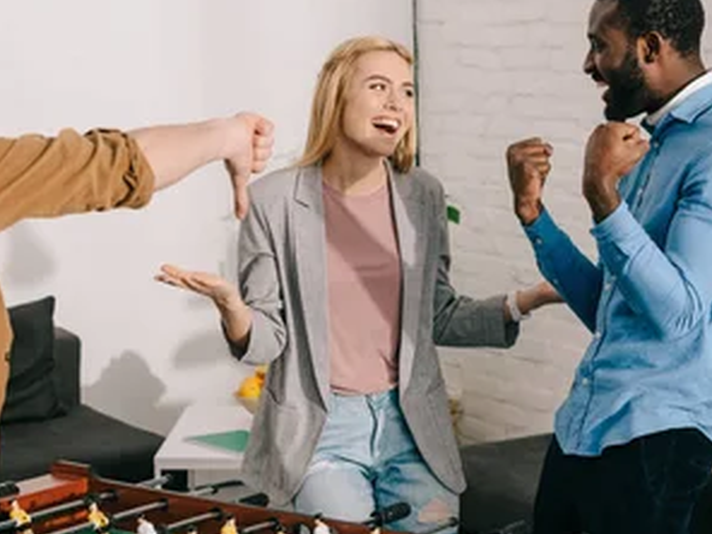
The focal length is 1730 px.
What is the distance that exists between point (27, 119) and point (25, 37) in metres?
0.27

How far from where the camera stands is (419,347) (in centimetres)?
340

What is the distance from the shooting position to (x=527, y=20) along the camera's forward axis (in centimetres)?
591

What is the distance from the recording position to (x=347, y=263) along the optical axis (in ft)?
11.2

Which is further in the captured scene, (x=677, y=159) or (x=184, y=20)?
(x=184, y=20)

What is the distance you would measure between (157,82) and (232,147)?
156 inches

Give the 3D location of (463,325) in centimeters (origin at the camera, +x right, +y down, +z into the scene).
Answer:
(22, 12, 350)

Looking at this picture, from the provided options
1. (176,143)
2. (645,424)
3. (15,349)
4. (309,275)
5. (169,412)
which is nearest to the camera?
(176,143)

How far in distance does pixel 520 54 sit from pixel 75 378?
1877 millimetres

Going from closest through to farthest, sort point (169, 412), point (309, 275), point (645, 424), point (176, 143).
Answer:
point (176, 143) → point (645, 424) → point (309, 275) → point (169, 412)

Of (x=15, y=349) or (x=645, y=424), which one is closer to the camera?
(x=645, y=424)

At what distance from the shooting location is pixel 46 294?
592cm

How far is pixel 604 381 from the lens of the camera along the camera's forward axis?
115 inches

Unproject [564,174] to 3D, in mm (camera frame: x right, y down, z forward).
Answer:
(693, -309, 5793)

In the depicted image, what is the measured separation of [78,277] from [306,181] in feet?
8.76

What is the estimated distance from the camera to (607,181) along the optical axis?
2.77 meters

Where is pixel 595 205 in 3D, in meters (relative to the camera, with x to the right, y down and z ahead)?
(0.38, -0.10, 2.77)

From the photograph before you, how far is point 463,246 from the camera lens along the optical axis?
6298mm

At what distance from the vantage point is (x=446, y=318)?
3509mm

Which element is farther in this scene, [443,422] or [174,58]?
[174,58]

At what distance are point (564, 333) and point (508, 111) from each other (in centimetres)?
80

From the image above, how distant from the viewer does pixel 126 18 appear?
594cm

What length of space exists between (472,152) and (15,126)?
5.35 feet
